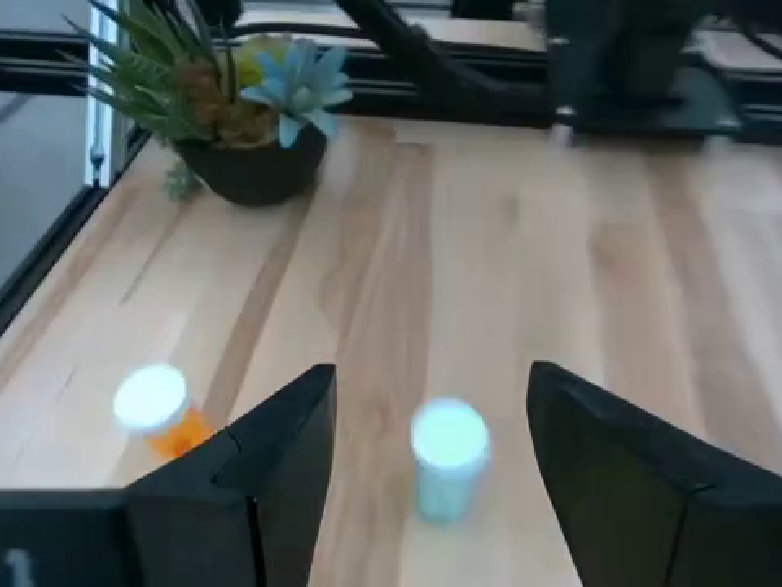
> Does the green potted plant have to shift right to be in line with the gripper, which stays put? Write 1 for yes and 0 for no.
1
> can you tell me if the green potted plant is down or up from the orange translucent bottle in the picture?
up
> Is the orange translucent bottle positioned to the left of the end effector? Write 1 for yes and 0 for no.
1
